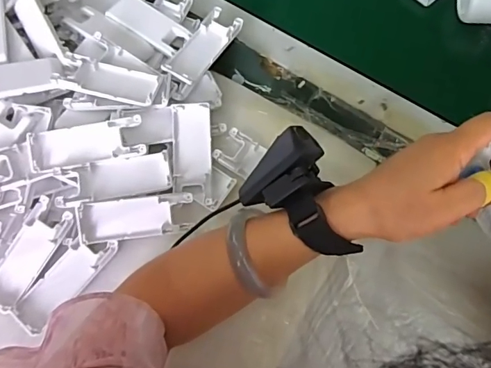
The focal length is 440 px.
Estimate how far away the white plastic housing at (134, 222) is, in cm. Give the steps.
Endpoints: (78, 214), (190, 201)
Actual span ~ 10.7 cm
Span in the image = sqrt((190 - 78)**2 + (214 - 201)**2) = 113 px
Depth = focal length * actual span / span in the image = 440 * 10.7 / 113 = 41.7 cm
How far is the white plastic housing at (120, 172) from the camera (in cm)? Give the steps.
Endpoints: (80, 184), (170, 170)
Actual span ~ 9.0 cm
Span in the image = sqrt((170 - 80)**2 + (184 - 170)**2) = 91 px
Depth = focal length * actual span / span in the image = 440 * 9.0 / 91 = 43.5 cm
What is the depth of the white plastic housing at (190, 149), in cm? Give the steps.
Endpoints: (203, 103), (202, 205)
Actual span ~ 10.3 cm
Span in the image = sqrt((203 - 202)**2 + (205 - 103)**2) = 102 px
Depth = focal length * actual span / span in the image = 440 * 10.3 / 102 = 44.4 cm
